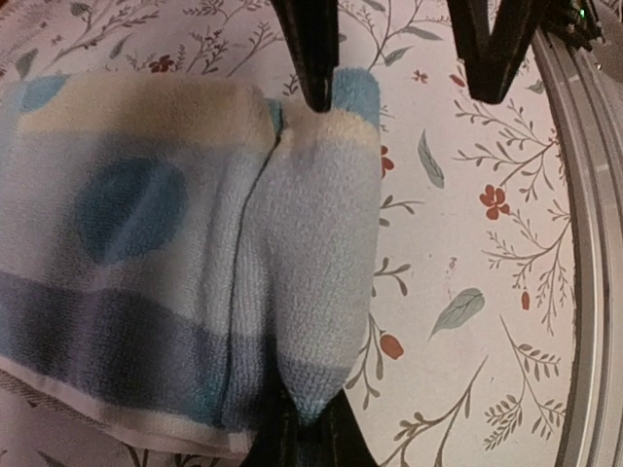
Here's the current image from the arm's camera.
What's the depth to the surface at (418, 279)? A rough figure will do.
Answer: I'd estimate 13 centimetres.
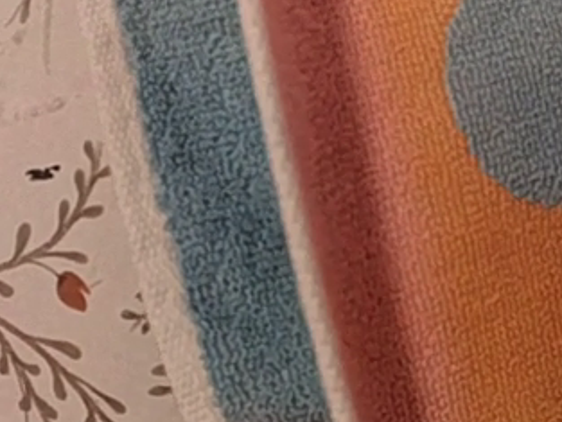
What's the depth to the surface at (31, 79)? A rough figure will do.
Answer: I'd estimate 10 centimetres.
